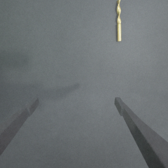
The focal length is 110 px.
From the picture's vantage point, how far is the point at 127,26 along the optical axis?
212 mm

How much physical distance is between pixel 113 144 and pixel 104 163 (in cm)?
8.2

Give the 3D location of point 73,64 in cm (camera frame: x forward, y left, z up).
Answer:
(23.7, 2.4, 4.4)

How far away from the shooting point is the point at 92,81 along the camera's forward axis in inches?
9.86

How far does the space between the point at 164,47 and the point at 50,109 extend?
0.301 m

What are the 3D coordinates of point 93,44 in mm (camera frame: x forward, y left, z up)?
(223, -20, 84)

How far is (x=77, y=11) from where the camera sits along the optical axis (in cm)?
20.3

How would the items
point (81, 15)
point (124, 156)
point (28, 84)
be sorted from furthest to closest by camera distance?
point (124, 156)
point (28, 84)
point (81, 15)

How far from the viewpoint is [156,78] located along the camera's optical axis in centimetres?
25.0

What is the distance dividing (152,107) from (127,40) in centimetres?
18.3

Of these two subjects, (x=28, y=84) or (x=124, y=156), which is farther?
(x=124, y=156)

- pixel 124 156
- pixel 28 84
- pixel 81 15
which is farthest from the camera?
pixel 124 156

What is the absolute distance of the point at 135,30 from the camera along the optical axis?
21.5cm

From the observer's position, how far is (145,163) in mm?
347

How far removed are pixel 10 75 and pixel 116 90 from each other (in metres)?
0.250

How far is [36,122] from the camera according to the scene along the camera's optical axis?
288 mm

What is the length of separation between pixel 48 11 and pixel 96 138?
1.097ft

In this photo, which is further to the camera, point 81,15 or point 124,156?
point 124,156

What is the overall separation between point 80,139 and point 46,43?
272 mm

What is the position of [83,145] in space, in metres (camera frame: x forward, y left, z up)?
(0.319, 0.002, -0.185)

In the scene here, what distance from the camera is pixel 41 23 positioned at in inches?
8.22

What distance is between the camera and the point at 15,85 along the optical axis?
25.2 cm
